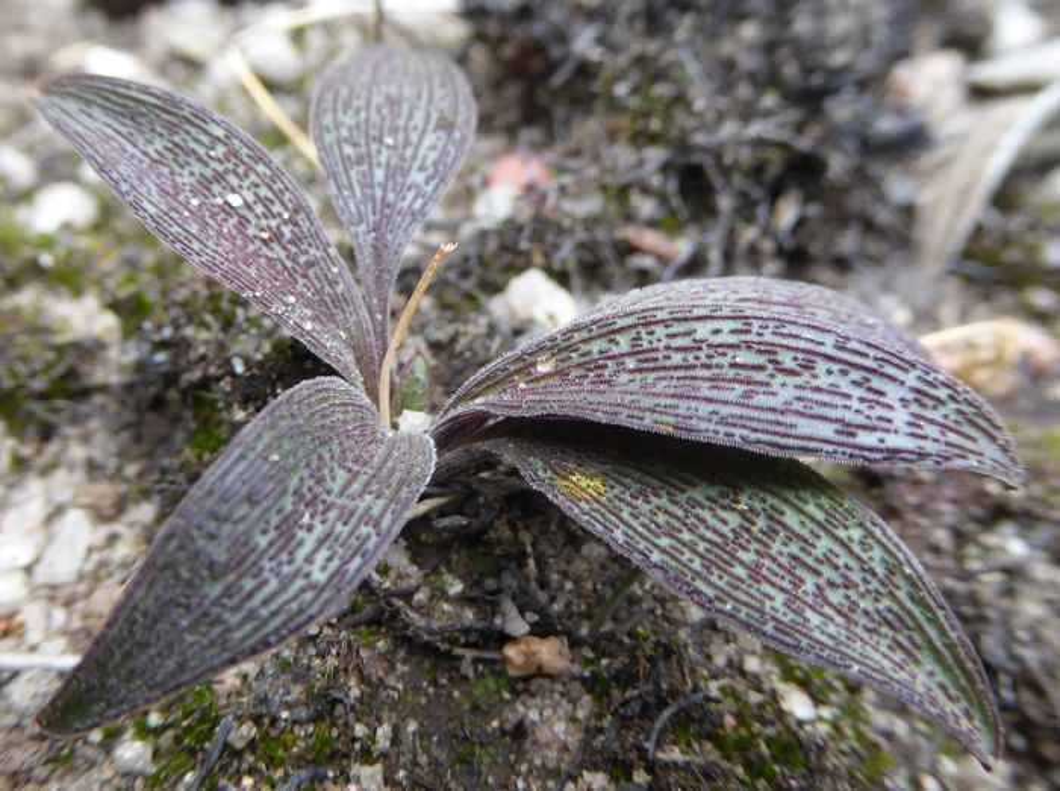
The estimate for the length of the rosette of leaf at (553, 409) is 2.9 inches.
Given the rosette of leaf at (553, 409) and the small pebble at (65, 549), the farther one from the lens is the small pebble.
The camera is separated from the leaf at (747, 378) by 3.3 inches.
